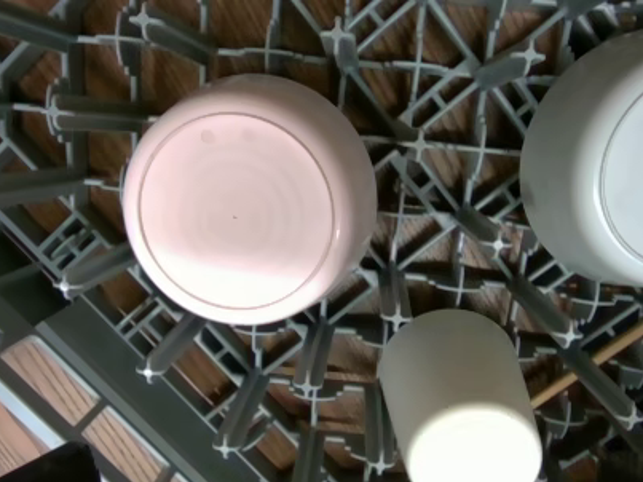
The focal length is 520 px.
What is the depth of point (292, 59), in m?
0.27
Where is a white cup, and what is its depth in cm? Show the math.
Location: (453, 388)
Edges: (396, 432), (527, 392)
Apparent size = √((527 − 396)² + (432 − 392)²) = 137 px
Real size ≈ 6.0 cm
Distance = focal length × real size ÷ apparent size = 520 × 6.0 ÷ 137 = 22.8 cm
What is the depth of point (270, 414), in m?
0.33
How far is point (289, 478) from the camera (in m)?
0.35
